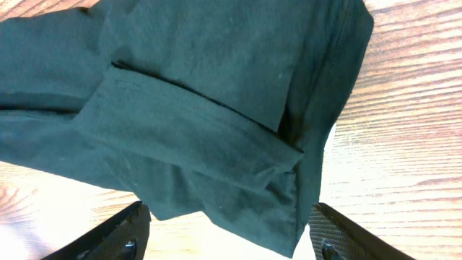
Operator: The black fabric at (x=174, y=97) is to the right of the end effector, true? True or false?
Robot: False
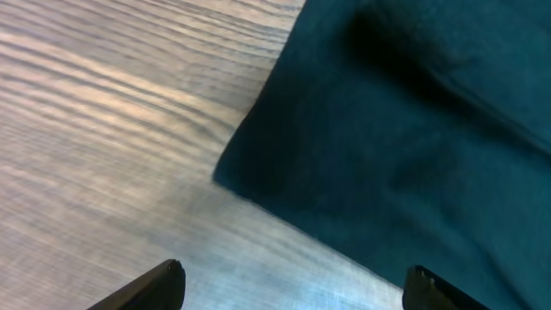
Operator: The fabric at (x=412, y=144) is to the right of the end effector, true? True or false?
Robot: True
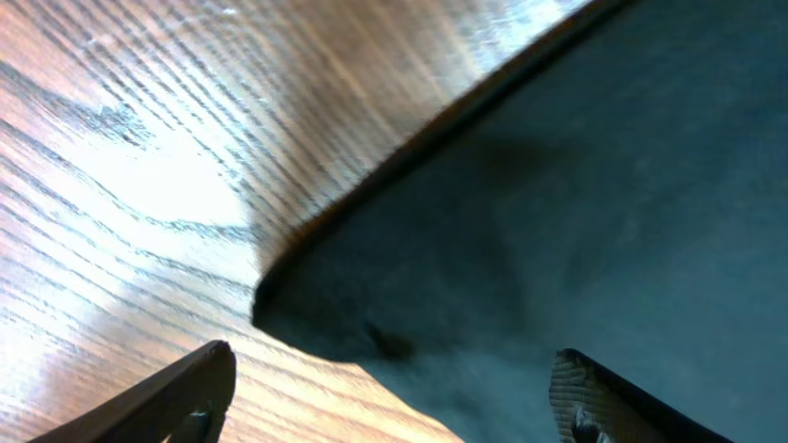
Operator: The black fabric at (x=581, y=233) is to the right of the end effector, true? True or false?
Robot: True
